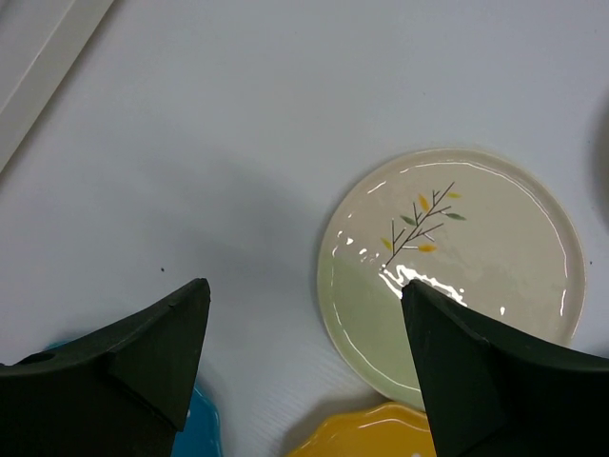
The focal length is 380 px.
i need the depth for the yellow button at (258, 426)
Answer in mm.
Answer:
Can't see any yellow button
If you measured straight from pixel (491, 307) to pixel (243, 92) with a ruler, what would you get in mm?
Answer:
Around 274 mm
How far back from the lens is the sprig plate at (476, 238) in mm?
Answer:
Around 302 mm
